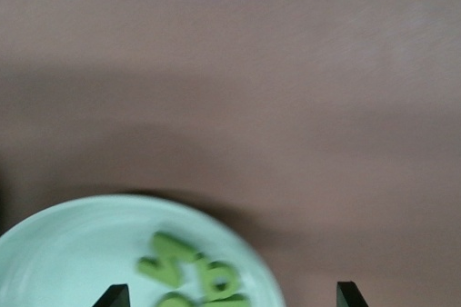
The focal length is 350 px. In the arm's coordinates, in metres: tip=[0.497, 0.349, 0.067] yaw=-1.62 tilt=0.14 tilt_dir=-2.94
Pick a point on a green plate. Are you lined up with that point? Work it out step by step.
Green plate: pixel (35, 282)
Where the gripper would land: (235, 240)
Offset right in the image ~ -0.130 m
Offset up in the image ~ -0.031 m
Image right, in the arm's axes = (cos(yaw), sin(yaw)) = (cos(-1.62), sin(-1.62)) = (-0.049, -0.999)
Image up, in the arm's axes = (-sin(yaw), cos(yaw)) = (0.999, -0.049)
Move = offset right * image right + offset up * image up = -0.130 * (-0.049, -0.999) + (-0.031) * (0.999, -0.049) = (-0.025, 0.131) m
Target = tip + move = (0.497, 0.349) + (-0.025, 0.131) = (0.472, 0.480) m
Distance to move = sqrt((-0.025)**2 + 0.131**2) = 0.133 m
Lined up (within 0.02 m)? 0.133 >= 0.02, so no
